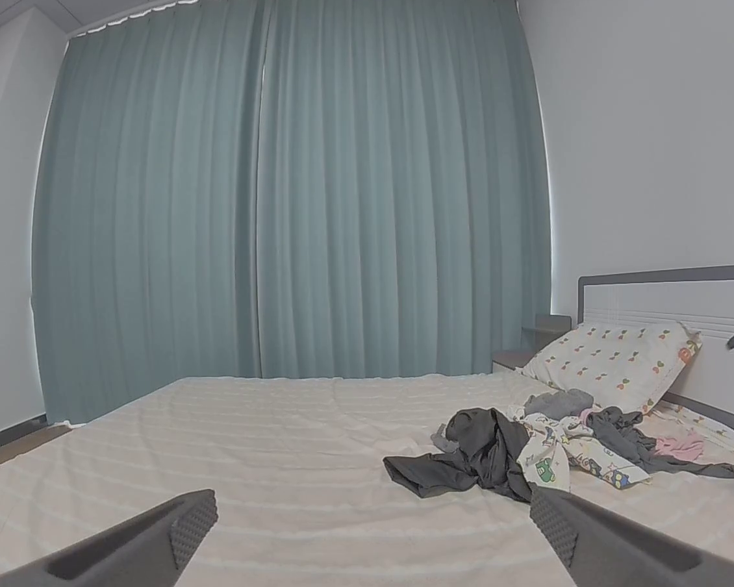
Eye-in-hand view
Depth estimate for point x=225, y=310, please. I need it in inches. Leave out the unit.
69.0
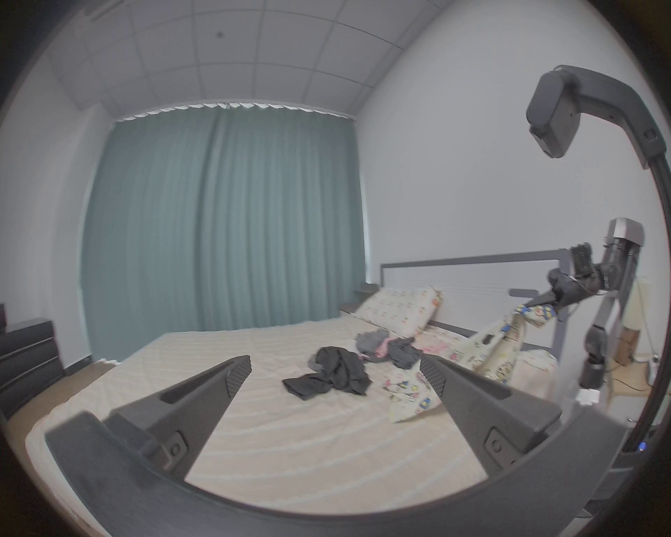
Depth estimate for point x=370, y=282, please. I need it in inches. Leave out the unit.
78.2
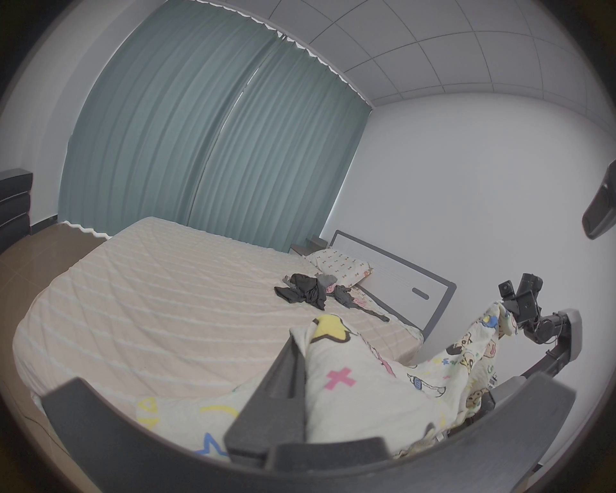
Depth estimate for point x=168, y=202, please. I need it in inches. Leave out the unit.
51.6
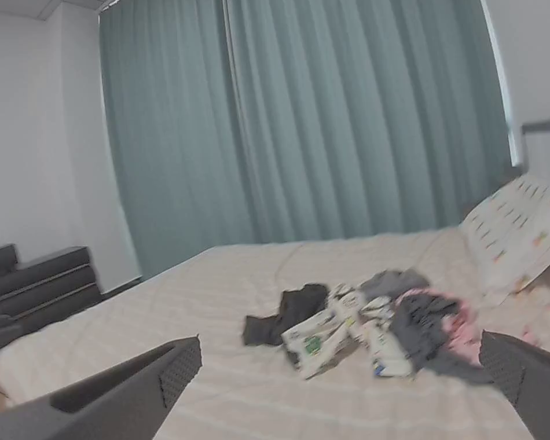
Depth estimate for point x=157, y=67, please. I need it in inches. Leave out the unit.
93.1
